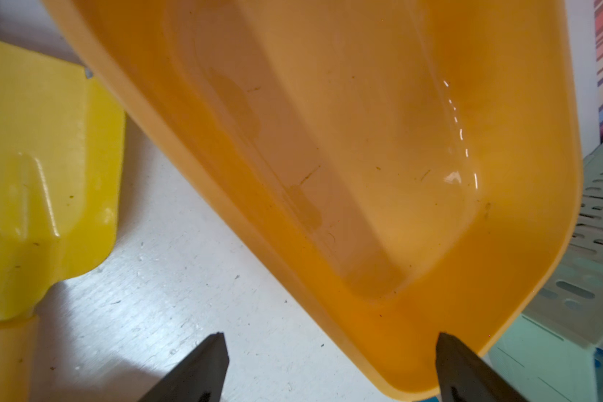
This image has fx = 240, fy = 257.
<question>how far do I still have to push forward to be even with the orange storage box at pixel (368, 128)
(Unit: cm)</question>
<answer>Approximately 9.6 cm</answer>
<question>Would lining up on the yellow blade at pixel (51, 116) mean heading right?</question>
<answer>Nope</answer>
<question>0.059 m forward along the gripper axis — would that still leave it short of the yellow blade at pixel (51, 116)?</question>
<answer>Nope</answer>
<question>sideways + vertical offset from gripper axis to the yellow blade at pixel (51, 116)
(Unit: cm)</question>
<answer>10.6 cm left; 7.6 cm up</answer>
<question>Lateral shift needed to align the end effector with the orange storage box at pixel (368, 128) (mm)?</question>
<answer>24 mm right</answer>
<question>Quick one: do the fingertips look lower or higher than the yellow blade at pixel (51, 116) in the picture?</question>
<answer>Lower</answer>
